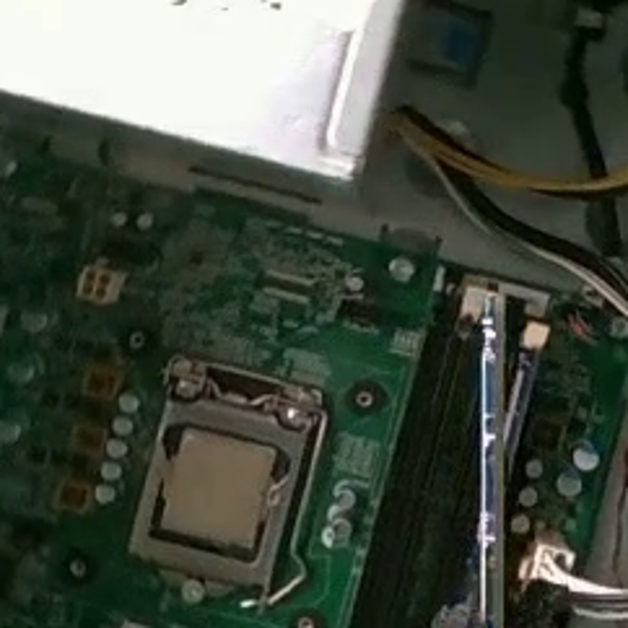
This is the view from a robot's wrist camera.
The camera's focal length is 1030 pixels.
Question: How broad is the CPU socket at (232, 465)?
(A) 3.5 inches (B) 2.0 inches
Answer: B

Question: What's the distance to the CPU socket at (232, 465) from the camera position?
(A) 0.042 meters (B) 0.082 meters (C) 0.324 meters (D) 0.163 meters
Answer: C

